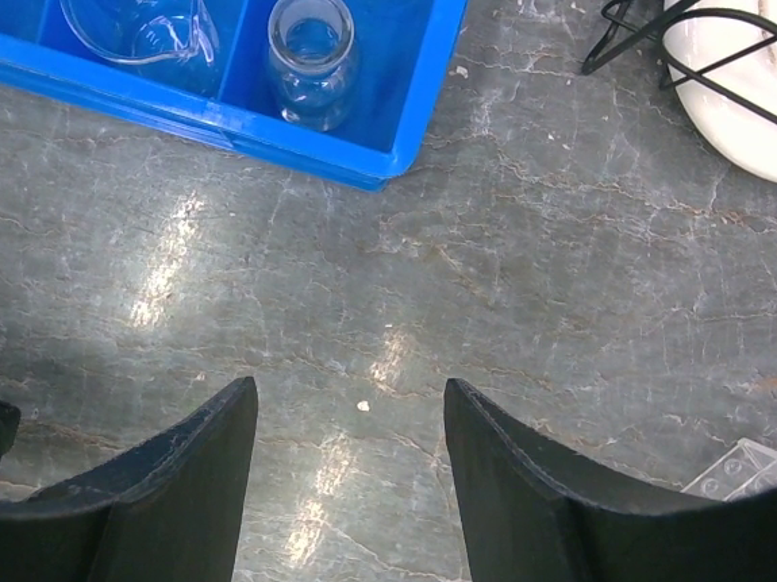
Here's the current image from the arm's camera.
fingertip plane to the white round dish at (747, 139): 16.9 centimeters
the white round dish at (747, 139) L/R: right
